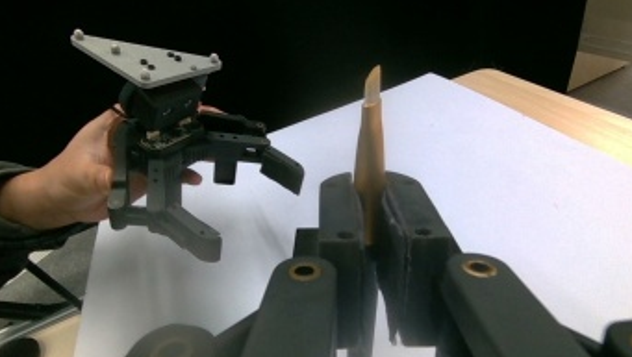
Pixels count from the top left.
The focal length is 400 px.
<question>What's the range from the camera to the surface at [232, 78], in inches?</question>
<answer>Estimated at 43.1 in.</answer>
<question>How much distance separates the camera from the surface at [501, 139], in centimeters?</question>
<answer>Around 42.8 cm.</answer>
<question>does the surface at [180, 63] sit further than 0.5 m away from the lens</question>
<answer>No</answer>
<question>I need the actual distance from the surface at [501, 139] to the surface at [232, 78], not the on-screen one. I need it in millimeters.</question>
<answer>Approximately 822 mm.</answer>
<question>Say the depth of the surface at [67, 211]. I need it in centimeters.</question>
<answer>Roughly 30.9 cm.</answer>
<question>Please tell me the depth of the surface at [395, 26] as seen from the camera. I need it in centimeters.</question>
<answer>The surface at [395, 26] sits about 121.6 cm away.</answer>
